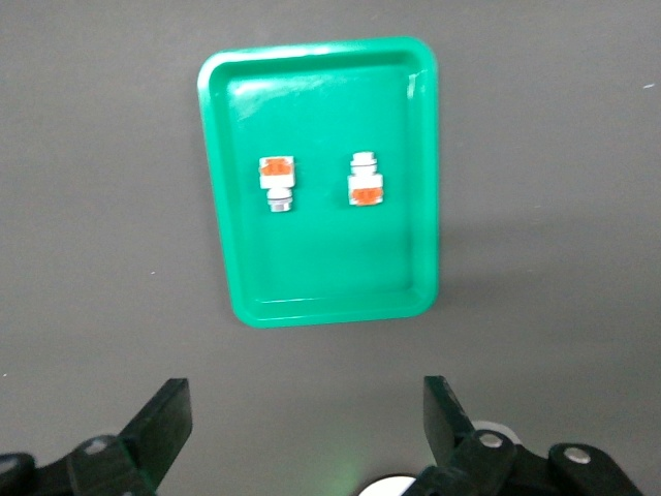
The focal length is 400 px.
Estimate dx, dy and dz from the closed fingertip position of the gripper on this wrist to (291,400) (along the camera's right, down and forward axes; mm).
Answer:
(-51, 155, 423)

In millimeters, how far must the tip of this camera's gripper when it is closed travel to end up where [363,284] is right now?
376

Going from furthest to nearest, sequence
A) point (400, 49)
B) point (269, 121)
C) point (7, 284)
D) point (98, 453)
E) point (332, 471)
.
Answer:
point (332, 471), point (7, 284), point (269, 121), point (400, 49), point (98, 453)

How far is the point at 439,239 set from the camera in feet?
1.716

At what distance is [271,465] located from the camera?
0.622 metres

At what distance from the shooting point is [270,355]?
56.6 centimetres

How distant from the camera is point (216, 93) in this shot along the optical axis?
0.450m

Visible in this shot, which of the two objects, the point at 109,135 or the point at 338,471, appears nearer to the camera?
the point at 109,135

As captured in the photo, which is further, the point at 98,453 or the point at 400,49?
the point at 400,49

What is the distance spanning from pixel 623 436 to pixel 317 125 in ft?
2.157

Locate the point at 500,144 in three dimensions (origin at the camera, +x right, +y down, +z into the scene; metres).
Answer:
(0.205, -0.133, 0.490)

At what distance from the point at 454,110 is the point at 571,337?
36.2 centimetres

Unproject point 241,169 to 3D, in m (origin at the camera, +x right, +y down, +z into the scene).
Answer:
(-0.113, -0.101, 0.491)

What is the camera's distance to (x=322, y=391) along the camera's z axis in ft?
1.916

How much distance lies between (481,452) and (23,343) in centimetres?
65.6

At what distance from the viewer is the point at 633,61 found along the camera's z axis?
0.466 metres

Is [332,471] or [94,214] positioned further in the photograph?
[332,471]

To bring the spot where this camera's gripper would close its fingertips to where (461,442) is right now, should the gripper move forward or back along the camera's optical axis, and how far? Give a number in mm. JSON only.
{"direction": "back", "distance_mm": 52}

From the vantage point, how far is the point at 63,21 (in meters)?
0.441

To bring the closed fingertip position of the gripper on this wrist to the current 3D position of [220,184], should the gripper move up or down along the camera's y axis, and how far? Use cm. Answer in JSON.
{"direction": "up", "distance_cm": 14.2}

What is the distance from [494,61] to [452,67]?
48 mm

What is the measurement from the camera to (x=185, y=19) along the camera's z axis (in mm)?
443

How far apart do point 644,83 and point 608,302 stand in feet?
0.927

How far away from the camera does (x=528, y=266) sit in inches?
21.10

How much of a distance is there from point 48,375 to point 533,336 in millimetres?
695

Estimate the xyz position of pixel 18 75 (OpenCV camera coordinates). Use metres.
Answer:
(-0.362, -0.202, 0.456)

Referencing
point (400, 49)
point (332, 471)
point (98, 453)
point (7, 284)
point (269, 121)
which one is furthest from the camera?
point (332, 471)
